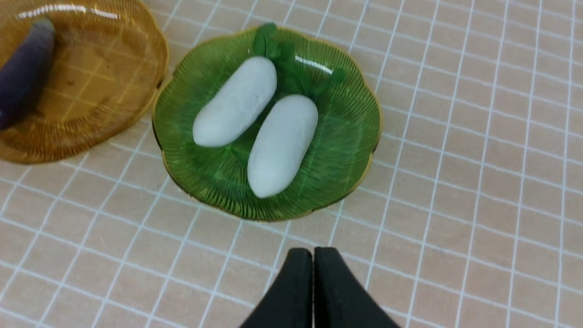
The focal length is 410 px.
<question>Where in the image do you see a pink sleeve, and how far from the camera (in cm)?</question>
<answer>I don't see the pink sleeve anywhere in the frame.</answer>
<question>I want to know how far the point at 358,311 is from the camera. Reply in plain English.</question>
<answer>From the viewpoint of this photo, the point at 358,311 is 8.1 cm away.</answer>
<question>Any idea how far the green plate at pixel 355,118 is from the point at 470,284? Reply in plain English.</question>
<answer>The straight-line distance between the green plate at pixel 355,118 and the point at 470,284 is 22.1 cm.</answer>
